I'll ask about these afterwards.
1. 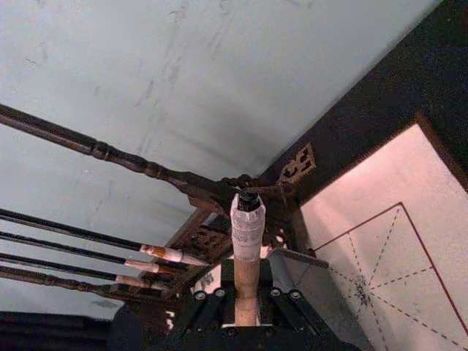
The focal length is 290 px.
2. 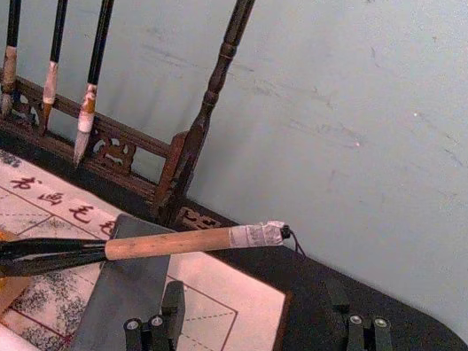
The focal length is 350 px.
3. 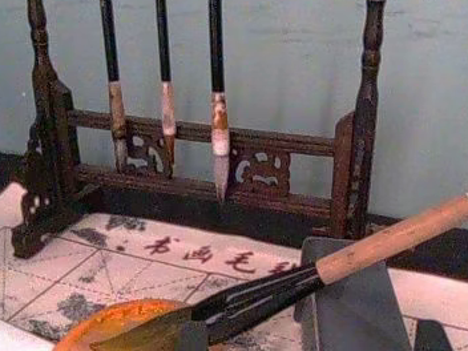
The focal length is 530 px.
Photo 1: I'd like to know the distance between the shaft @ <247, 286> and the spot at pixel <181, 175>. About 11.5cm.
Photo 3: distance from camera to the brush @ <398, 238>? About 23.5cm.
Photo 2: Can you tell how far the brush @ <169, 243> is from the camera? About 21.3cm.
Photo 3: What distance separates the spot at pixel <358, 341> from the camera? About 23.1cm.
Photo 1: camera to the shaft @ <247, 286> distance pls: About 15.2cm.
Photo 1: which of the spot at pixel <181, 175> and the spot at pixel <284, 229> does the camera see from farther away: The spot at pixel <284, 229>.
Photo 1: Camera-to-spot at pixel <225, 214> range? About 25.0cm.
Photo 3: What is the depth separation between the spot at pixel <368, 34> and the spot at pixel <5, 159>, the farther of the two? About 32.5cm.
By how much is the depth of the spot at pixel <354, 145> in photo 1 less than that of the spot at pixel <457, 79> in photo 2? 6.1cm.
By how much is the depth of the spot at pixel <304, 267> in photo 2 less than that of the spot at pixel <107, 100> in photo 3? 15.2cm.
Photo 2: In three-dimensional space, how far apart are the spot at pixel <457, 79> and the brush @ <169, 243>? About 31.3cm.
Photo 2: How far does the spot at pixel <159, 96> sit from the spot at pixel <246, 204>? About 17.3cm.
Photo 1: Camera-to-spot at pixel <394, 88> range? About 25.6cm.
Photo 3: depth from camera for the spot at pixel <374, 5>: About 30.7cm.
